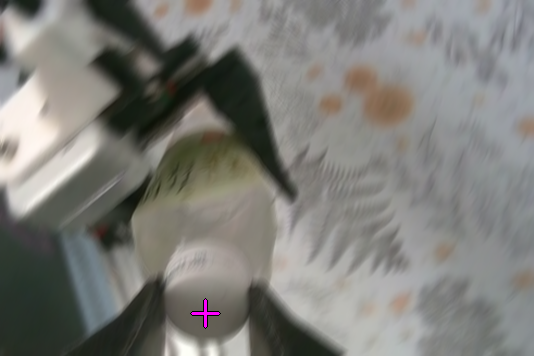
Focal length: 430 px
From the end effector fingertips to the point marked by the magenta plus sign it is 1 centimeter.
